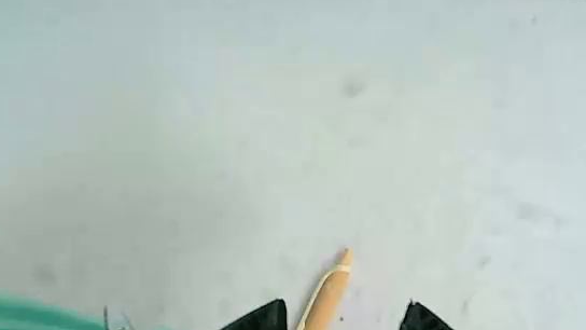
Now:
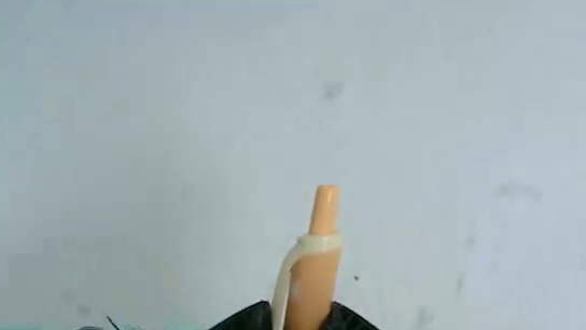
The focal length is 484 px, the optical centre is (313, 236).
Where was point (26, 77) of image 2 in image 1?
[25, 43]
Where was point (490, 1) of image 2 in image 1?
[510, 35]
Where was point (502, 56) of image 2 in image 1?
[516, 90]
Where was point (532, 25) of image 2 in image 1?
[549, 64]
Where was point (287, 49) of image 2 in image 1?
[301, 52]
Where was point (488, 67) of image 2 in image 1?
[501, 99]
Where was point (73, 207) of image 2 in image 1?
[54, 183]
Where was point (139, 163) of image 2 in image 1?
[131, 146]
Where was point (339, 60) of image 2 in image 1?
[353, 72]
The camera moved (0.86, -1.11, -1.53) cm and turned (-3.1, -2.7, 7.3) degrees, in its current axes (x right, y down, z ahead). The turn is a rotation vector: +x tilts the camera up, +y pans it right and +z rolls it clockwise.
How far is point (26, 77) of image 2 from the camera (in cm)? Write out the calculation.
In image 1: (25, 43)
Lens distortion: small
Without the rotation = (25, 43) rotated by (3.1, 2.7, -7.3) degrees = (26, 55)
Parallax in y = 55 - 77 = -22 px
Pixels from centre = 55 - 236 = -181 px
Depth = (focal length × move down - pixels from centre × move ahead) / parallax = (484 × (-1.11) - (-181) × (-1.53)) / (-22) = (-537.24 - 276.93) / (-22) = -814.17 / (-22) = 37.0 cm
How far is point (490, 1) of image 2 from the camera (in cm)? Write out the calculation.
In image 1: (510, 35)
Lens distortion: small
Without the rotation = (510, 35) rotated by (3.1, 2.7, -7.3) degrees = (512, -27)
Parallax in y = -27 - 1 = -28 px
Pixels from centre = -27 - 236 = -263 px
Depth = (focal length × move down - pixels from centre × move ahead) / parallax = (484 × (-1.11) - (-263) × (-1.53)) / (-28) = (-537.24 - 402.39) / (-28) = -939.63 / (-28) = 33.6 cm
